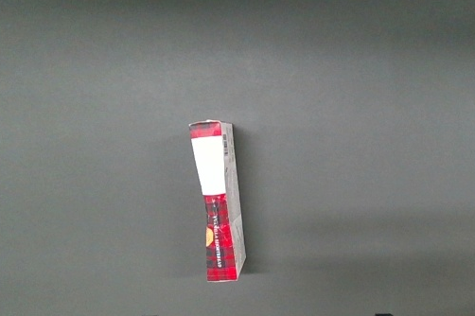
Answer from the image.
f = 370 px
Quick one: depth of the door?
No door in this image
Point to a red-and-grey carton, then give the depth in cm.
219,201, 47.0 cm
